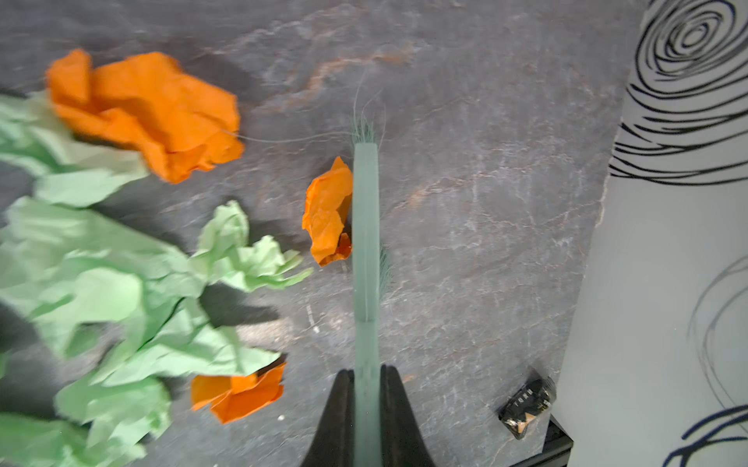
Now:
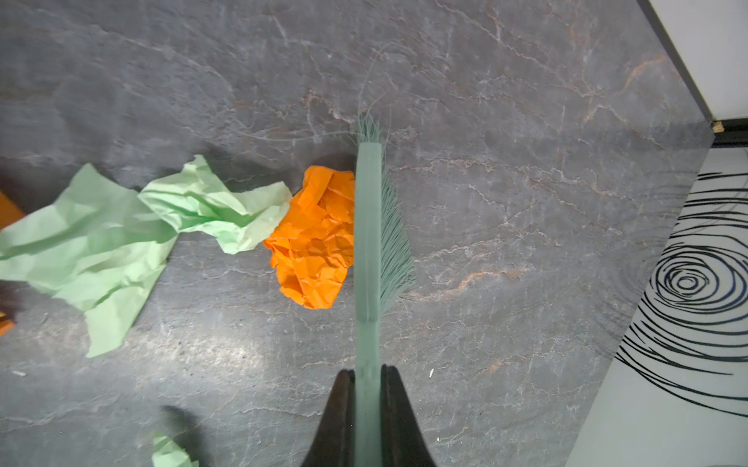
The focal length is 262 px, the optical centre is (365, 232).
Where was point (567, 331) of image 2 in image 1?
[517, 136]
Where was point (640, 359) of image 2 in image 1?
[646, 163]
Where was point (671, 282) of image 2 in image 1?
[674, 47]
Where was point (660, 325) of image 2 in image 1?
[666, 109]
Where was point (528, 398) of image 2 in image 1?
[486, 234]
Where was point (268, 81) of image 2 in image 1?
out of view
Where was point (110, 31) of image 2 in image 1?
out of view
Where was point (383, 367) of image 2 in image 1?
on the gripper
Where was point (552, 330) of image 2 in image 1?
[493, 136]
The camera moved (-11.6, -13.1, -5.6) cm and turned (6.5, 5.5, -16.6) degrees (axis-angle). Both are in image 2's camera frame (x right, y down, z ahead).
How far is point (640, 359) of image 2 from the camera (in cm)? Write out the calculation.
Same point in image 1: (646, 163)
Lens distortion: small, but non-square pixels can throw off triangulation
Depth by eye ≈ 40.9 cm
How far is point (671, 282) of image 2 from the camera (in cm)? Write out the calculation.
Same point in image 1: (674, 47)
Lens distortion: small, but non-square pixels can throw off triangulation
Depth by eye ≈ 40.6 cm
